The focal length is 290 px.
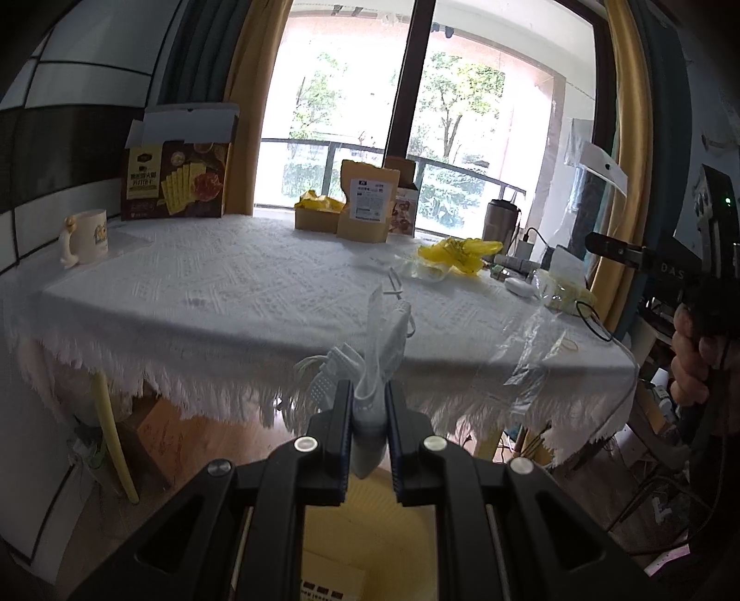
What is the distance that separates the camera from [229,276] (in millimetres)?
361

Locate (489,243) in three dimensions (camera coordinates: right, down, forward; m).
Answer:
(0.221, -0.128, 0.464)

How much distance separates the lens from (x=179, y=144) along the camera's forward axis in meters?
0.53

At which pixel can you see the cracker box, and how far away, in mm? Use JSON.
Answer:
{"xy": [178, 180], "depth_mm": 582}

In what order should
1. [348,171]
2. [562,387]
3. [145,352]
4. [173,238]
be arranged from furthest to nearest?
[348,171] > [173,238] > [562,387] > [145,352]

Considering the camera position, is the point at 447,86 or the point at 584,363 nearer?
the point at 584,363

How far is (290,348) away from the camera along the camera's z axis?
254mm

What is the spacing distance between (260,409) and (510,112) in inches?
115.23

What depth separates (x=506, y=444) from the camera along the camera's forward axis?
1.05 meters

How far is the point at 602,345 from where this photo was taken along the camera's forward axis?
0.35m

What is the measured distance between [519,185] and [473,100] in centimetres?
89.2

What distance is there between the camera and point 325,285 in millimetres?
383

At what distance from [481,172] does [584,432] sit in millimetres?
2421

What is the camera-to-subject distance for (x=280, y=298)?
1.080ft

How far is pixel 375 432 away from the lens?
0.10 meters

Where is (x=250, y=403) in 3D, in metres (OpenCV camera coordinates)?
(-0.124, 0.096, 0.279)

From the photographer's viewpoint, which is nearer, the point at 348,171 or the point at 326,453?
the point at 326,453

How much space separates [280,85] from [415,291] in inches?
100.23
